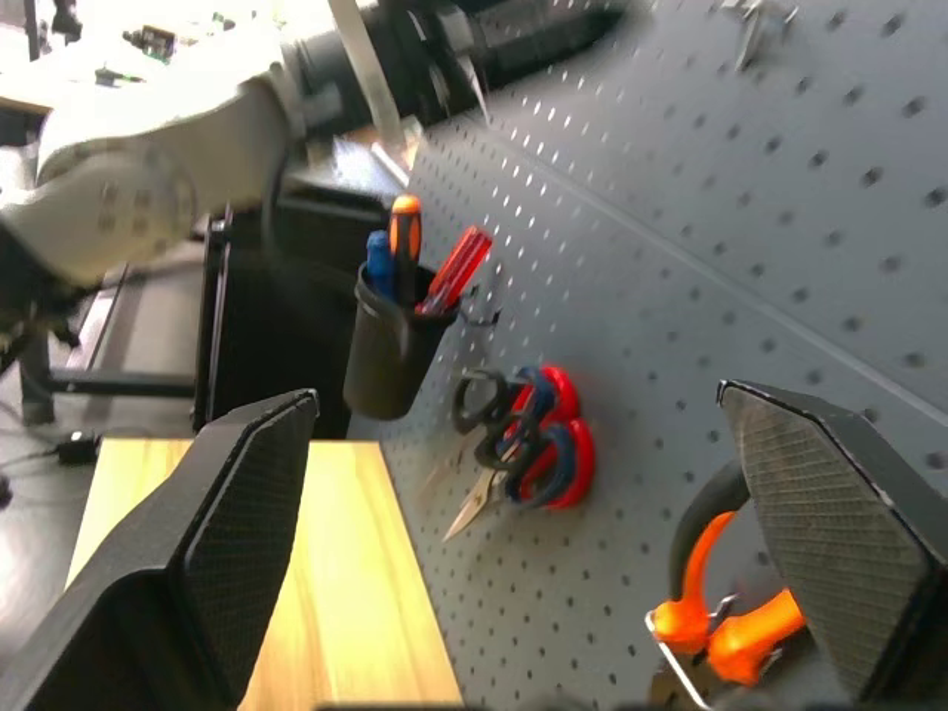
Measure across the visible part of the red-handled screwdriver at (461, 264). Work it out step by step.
True span ≈ 7.3 cm
Opposite edges: (429, 314), (484, 231)
Apparent span = √((484 - 429)² + (314 - 231)²) = 100 px
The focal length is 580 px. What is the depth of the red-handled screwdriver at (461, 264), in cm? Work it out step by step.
Distance = focal length × true span / apparent span = 580 × 7.3 / 100 = 42.3 cm
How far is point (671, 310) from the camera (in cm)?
28.6
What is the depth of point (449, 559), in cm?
50.2
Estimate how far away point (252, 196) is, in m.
0.240
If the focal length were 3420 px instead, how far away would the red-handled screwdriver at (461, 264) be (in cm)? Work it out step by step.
Distance = focal length × true span / apparent span = 3420 × 7.3 / 100 = 249.7 cm
